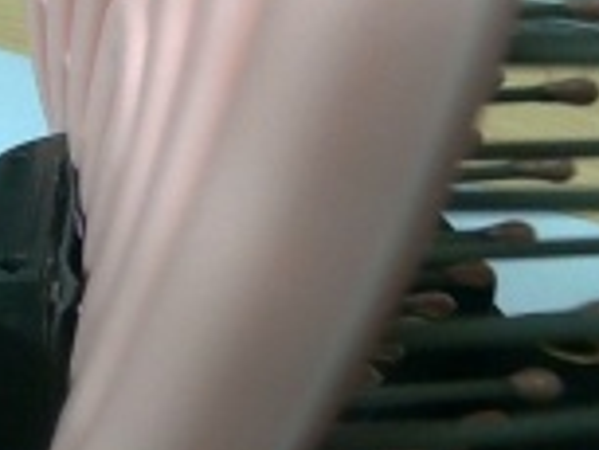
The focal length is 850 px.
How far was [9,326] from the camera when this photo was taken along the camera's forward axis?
0.248 ft

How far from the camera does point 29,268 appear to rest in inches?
3.08

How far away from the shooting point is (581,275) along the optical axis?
0.325m

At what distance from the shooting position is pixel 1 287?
76 millimetres
